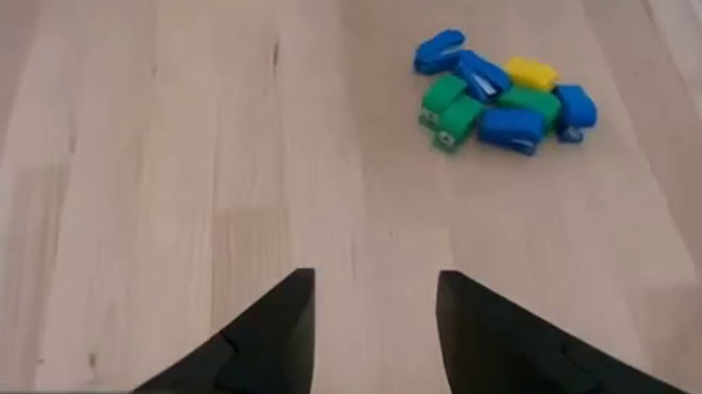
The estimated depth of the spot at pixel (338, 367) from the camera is 270 mm.
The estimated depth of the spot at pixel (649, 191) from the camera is 327 mm.
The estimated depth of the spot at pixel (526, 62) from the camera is 353 mm.
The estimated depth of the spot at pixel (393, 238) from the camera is 307 mm.
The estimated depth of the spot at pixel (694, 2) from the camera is 409 mm.
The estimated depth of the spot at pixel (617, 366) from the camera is 67 mm.
